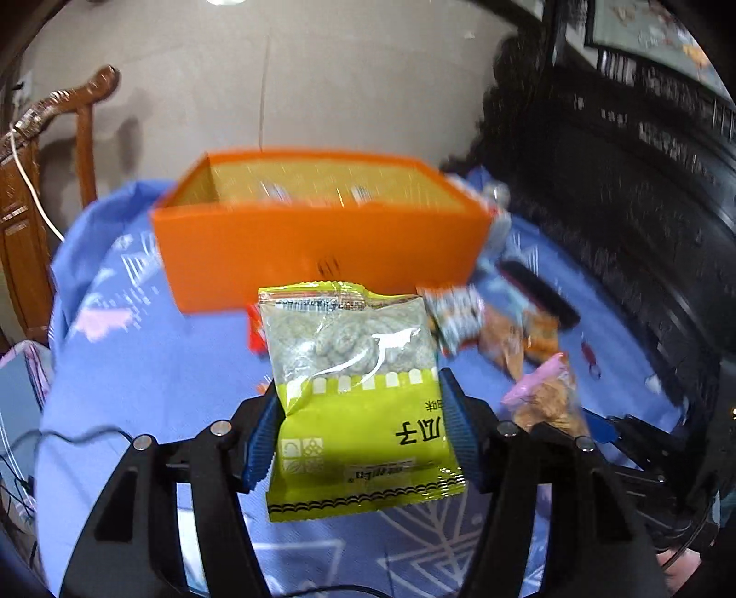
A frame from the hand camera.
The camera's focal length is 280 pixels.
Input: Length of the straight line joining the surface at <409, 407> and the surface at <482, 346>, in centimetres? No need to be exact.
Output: Roughly 20 centimetres.
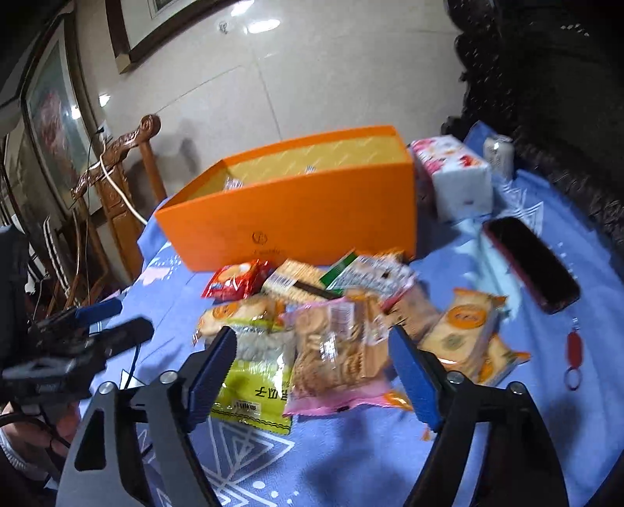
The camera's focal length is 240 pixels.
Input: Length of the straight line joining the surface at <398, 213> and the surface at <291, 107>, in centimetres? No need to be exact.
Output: Roughly 44 centimetres.
